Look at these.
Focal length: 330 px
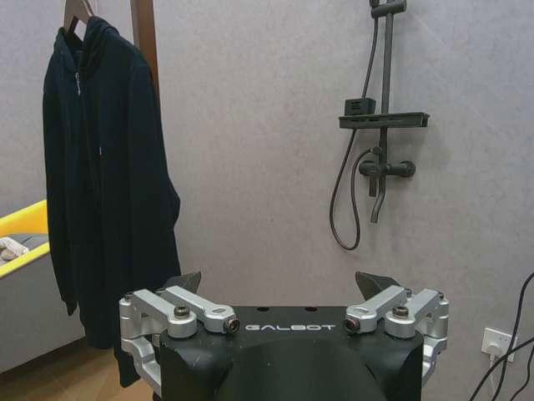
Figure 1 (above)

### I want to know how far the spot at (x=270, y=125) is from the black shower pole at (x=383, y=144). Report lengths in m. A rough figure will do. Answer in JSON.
{"result_m": 0.5}

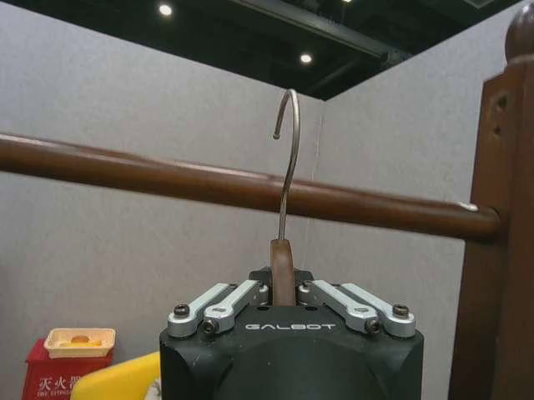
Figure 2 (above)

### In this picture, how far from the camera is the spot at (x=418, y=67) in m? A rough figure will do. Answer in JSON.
{"result_m": 1.1}

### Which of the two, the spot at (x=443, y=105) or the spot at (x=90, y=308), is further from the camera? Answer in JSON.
{"result": "spot at (x=90, y=308)"}

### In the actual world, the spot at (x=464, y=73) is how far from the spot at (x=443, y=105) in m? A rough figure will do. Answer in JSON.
{"result_m": 0.1}

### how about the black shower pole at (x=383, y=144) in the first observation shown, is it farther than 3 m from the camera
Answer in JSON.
{"result": false}

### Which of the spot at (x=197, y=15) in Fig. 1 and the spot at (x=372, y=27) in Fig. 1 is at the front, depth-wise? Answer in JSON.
{"result": "spot at (x=372, y=27) in Fig. 1"}

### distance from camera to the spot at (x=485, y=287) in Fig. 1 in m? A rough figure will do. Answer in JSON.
{"result_m": 1.1}

